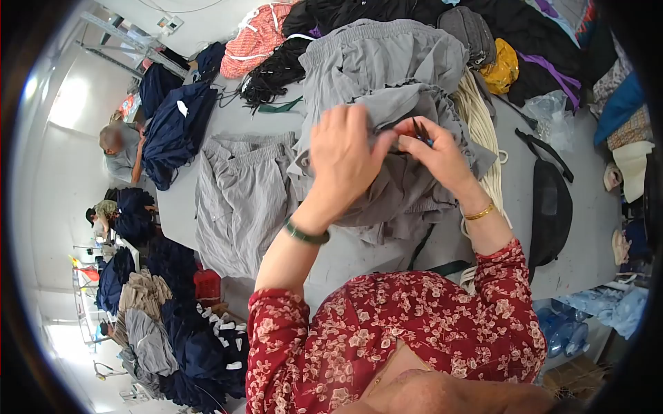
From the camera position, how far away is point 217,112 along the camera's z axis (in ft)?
2.669

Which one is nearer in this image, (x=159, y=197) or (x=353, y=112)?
(x=353, y=112)

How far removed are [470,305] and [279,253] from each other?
275 millimetres

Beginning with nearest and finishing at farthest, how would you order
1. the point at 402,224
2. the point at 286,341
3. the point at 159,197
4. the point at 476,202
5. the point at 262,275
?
the point at 286,341 → the point at 476,202 → the point at 262,275 → the point at 402,224 → the point at 159,197

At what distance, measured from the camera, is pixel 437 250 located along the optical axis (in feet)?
1.521

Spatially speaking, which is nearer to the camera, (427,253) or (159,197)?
(427,253)

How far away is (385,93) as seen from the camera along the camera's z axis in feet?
0.898

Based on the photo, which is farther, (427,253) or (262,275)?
(427,253)

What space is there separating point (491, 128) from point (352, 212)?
0.431 metres

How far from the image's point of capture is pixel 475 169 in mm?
422

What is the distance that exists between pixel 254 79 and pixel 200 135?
0.361m

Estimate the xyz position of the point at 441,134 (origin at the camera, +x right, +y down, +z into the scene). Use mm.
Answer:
(137, -87, 244)

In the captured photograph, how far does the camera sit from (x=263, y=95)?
2.275 feet

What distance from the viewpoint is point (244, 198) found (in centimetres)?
61.6

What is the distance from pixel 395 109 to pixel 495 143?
0.361 meters

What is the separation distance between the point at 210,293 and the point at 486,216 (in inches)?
74.04

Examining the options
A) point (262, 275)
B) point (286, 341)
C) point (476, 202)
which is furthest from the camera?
point (262, 275)

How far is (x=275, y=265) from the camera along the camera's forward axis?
28.7 centimetres

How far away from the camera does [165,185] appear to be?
2.744ft

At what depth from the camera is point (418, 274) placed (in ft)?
1.137

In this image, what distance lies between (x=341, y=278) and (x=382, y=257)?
120mm

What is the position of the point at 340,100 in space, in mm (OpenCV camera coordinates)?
(6, -185, 361)

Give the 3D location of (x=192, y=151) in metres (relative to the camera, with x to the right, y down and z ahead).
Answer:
(-0.642, -0.221, 0.767)
